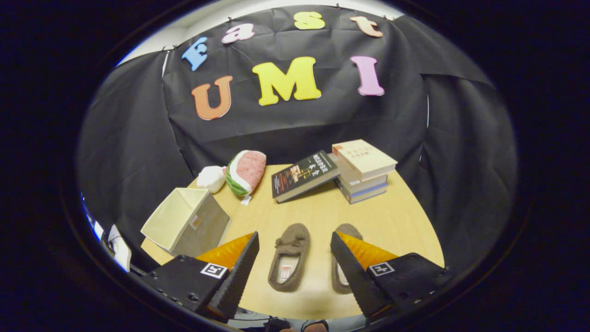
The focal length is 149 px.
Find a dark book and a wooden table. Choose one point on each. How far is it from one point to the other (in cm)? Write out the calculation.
Dark book: at (304, 175), depth ≈ 54.9 cm
Wooden table: at (396, 217), depth ≈ 37.2 cm
Difference in the image plane ≈ 32.7 cm
Depth difference = 54.9 − 37.2 = 17.7 cm
Distance = √(difference in the image plane² + depth difference²) = √(32.7² + 17.7²) = 37.2 cm
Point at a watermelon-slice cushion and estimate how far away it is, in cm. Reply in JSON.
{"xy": [246, 171], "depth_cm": 58.9}
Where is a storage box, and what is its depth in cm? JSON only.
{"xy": [187, 221], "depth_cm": 27.5}
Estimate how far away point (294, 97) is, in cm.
72.8
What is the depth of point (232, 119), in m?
0.804
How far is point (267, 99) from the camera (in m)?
0.742
